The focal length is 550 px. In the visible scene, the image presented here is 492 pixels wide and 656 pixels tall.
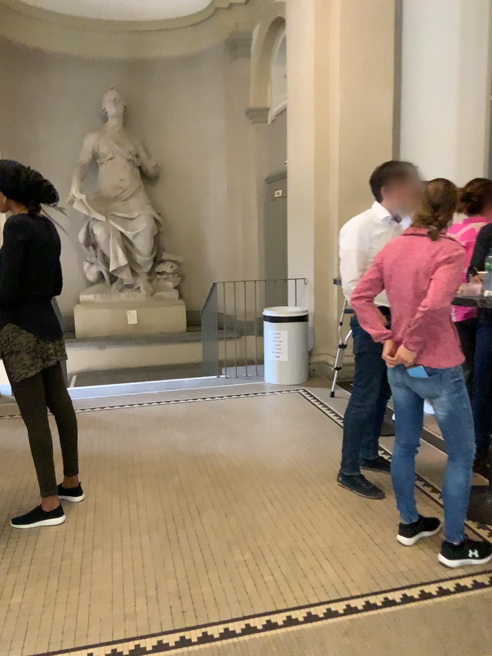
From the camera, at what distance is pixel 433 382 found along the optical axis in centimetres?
231

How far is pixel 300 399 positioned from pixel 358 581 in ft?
8.20

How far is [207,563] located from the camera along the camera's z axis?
2385mm

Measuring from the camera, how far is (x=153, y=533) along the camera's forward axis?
2645mm

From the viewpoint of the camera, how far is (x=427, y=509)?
2777mm

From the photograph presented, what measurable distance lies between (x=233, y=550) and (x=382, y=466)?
111 cm

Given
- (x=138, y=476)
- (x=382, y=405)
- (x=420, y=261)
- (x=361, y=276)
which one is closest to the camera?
(x=420, y=261)

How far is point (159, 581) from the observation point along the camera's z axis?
2.27 meters

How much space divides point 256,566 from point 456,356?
1.24m

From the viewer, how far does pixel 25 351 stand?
2596 mm

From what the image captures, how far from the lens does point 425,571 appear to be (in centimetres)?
230

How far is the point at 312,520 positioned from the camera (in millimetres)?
2736

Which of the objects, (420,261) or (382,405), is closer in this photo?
(420,261)

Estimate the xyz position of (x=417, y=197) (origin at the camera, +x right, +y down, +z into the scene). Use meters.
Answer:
(0.72, -0.55, 2.31)

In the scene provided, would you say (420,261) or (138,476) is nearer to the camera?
(420,261)

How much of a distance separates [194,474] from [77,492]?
2.41ft

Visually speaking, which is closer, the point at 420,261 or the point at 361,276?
the point at 420,261

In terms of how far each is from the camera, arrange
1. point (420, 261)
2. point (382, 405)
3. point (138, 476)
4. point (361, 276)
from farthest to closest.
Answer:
point (138, 476), point (382, 405), point (361, 276), point (420, 261)

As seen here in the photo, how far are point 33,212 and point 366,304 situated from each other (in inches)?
63.7

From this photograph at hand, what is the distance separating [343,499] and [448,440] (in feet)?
2.70

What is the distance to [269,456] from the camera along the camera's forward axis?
11.7 ft

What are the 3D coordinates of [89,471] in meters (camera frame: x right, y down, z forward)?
(-0.97, 0.90, 3.37)

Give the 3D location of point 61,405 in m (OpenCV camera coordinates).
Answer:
(-0.98, 0.42, 2.88)
